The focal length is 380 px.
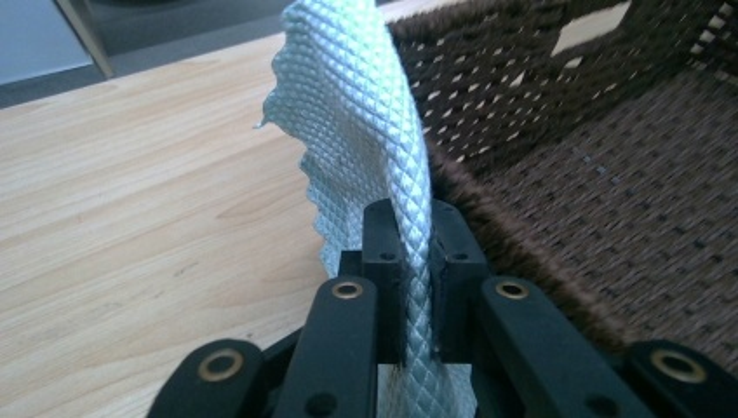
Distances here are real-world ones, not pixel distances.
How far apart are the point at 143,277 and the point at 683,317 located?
30.0 centimetres

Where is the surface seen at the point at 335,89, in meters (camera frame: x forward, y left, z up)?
(0.098, 0.009, 0.031)

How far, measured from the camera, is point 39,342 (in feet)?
0.63

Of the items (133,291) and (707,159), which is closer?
(133,291)

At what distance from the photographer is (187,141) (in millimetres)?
278

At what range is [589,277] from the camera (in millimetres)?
218

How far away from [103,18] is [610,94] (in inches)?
71.16

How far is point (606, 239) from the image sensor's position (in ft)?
0.76

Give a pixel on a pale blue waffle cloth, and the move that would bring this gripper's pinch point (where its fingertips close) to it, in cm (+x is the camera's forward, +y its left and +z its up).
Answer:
(366, 131), offset (-1.8, 1.0, 2.7)

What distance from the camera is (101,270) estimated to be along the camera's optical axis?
21.5 cm

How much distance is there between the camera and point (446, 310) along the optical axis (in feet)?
0.26

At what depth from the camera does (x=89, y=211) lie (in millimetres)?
239

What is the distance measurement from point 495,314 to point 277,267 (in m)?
0.17

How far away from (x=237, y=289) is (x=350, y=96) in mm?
155

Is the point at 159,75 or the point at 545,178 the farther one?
the point at 159,75

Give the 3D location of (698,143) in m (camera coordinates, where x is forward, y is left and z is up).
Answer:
(0.281, -0.247, 0.049)

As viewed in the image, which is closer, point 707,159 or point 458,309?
point 458,309

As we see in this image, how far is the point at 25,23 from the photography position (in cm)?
109.0
